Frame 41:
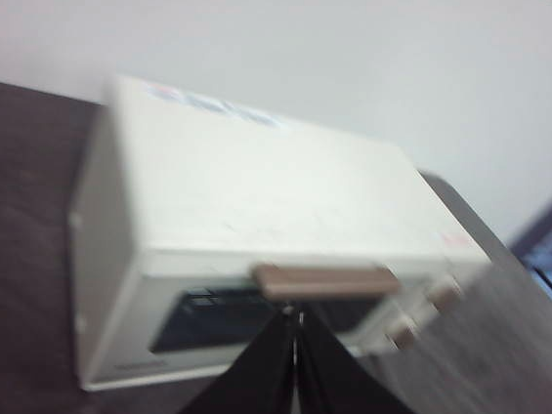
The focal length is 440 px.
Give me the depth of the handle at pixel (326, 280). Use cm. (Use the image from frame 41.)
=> 33.0 cm
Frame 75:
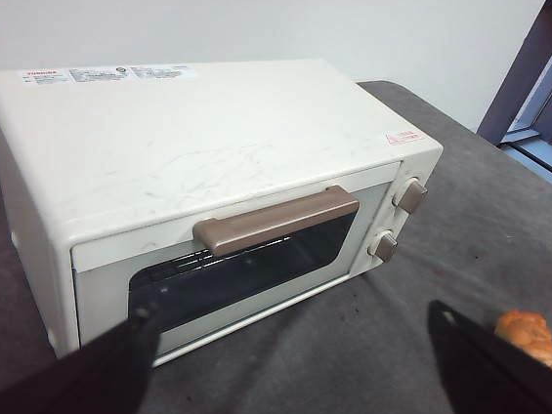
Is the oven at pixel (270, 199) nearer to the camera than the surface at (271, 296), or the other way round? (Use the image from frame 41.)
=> the surface at (271, 296)
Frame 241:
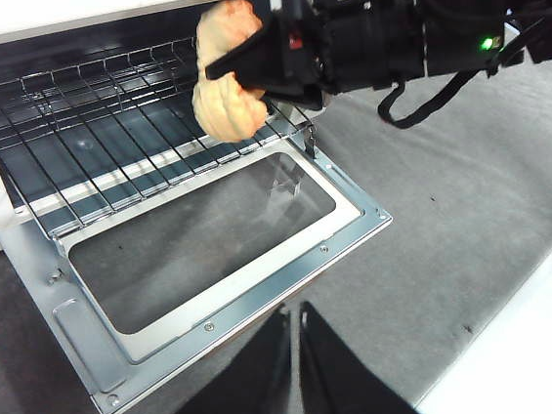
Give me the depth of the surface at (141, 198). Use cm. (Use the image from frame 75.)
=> 28.1 cm
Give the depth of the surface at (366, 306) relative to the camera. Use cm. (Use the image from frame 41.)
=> 44.2 cm
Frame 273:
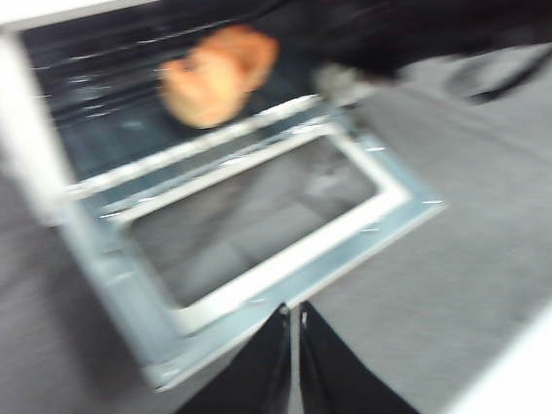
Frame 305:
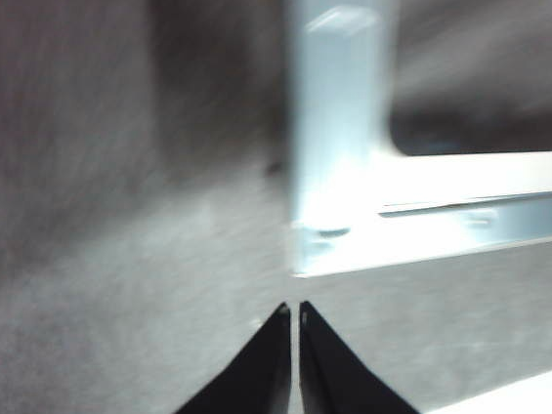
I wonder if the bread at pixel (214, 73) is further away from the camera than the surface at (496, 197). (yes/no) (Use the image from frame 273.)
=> no
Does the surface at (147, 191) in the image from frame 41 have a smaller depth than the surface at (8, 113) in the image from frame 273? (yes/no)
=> no
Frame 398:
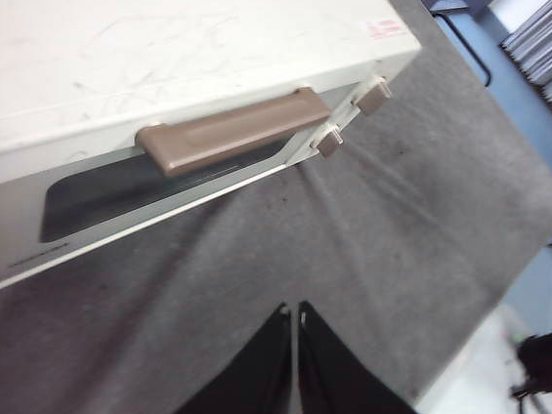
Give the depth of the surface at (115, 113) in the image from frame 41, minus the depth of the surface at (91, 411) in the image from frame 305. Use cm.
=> 16.8 cm
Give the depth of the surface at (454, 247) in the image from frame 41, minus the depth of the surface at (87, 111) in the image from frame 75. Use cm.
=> 9.6 cm
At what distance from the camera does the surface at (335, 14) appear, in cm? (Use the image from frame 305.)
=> 13.5 cm
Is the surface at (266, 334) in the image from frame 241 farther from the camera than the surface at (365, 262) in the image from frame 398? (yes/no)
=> no
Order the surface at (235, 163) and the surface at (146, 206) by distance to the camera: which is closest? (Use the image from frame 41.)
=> the surface at (146, 206)
